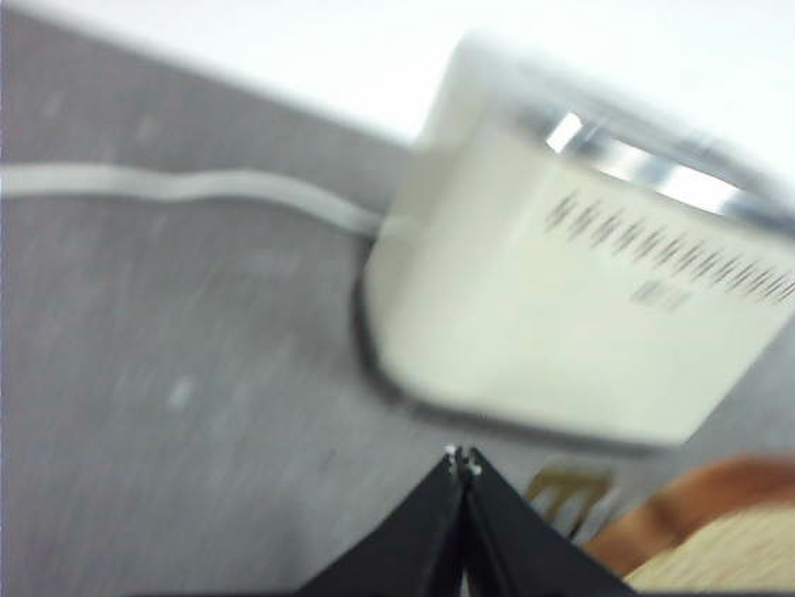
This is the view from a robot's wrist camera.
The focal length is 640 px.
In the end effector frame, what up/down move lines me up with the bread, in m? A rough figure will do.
down 0.06

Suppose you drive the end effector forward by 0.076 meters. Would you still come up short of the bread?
no

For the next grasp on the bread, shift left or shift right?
right

